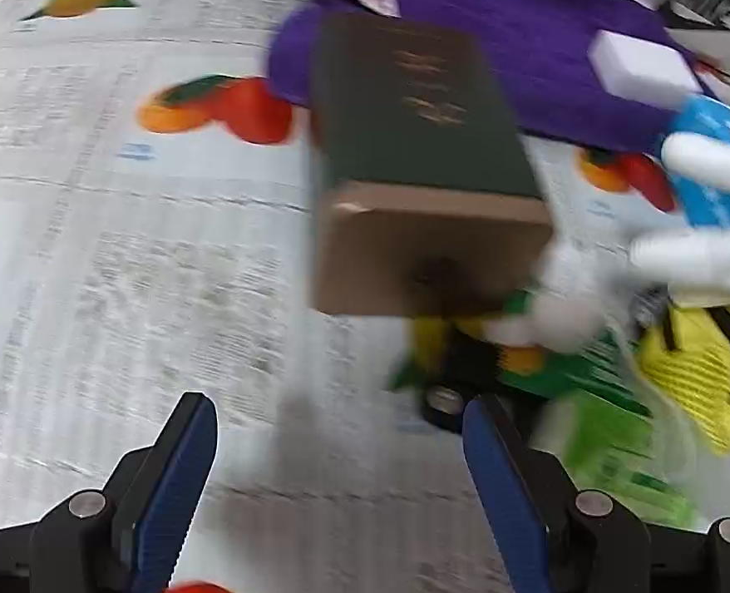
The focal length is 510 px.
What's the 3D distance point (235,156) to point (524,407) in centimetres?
It comes to 16.6cm.

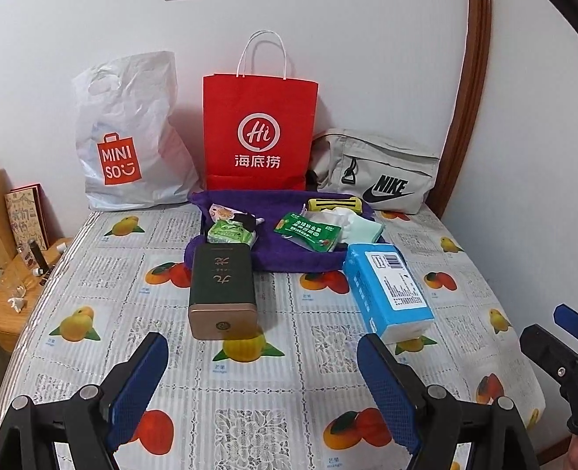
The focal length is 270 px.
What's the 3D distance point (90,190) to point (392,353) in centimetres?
It comes to 64.4cm.

